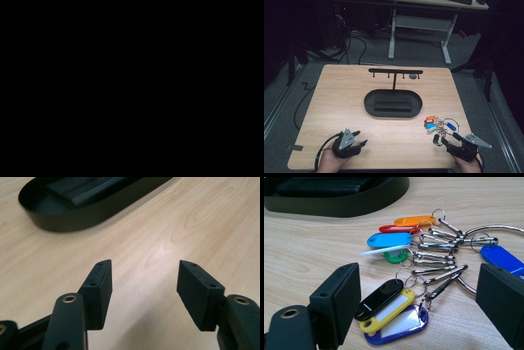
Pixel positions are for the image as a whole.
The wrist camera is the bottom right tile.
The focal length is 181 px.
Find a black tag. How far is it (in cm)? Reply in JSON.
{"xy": [379, 298], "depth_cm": 14.3}
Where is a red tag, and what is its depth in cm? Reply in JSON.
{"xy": [397, 228], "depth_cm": 19.8}
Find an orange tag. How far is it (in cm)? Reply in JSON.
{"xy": [413, 220], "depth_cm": 20.5}
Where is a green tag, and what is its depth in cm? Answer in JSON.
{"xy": [395, 256], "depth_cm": 17.2}
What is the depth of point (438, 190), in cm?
25.3
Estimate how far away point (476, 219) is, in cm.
19.5
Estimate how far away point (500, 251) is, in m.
0.155
